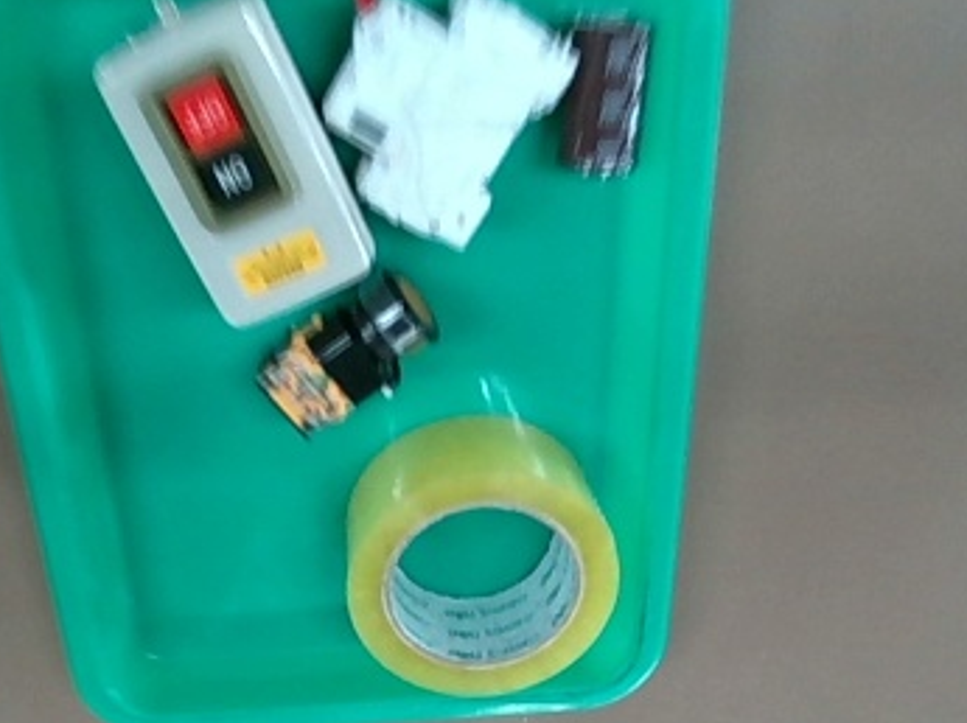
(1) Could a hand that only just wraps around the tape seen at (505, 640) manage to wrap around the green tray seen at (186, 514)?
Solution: No
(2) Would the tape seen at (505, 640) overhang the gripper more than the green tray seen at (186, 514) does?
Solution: No
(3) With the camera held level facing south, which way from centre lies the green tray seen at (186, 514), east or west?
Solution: East
